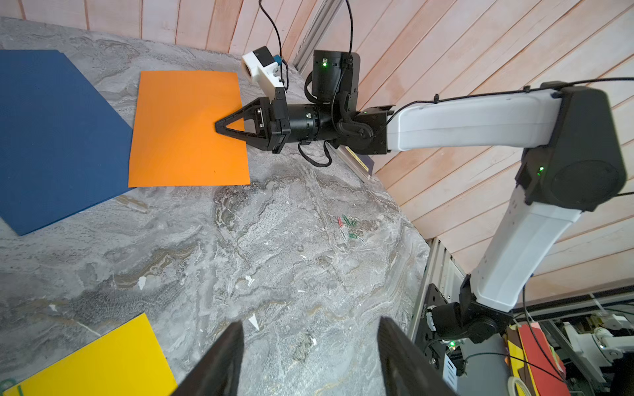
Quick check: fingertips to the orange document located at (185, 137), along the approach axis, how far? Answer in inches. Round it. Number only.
10
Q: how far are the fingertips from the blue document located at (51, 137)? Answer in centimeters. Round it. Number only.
35
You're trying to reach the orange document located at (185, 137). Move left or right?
left
